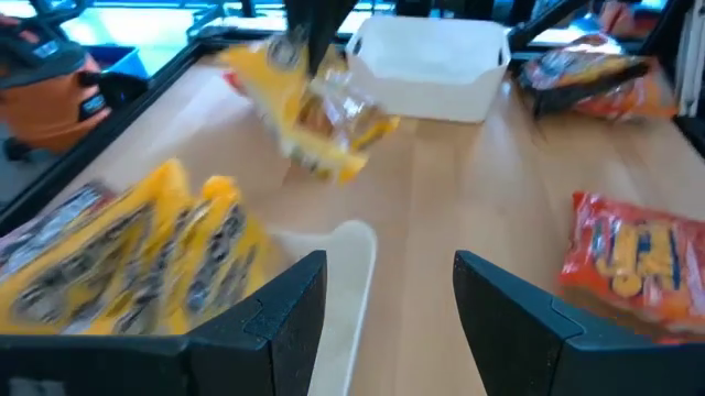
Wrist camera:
Input: Working right-to-left across the frame, which of the yellow Maruchan packet @ [326, 120] and the yellow noodle packet @ [60, 292] gets handled last, the yellow Maruchan packet @ [326, 120] or the yellow noodle packet @ [60, 292]?
Output: the yellow noodle packet
Input: If you extend the line from the yellow noodle packet @ [60, 292] through the yellow Maruchan packet @ [326, 120] beyond the yellow Maruchan packet @ [326, 120], does it keep heading left or right horizontally?
Output: right
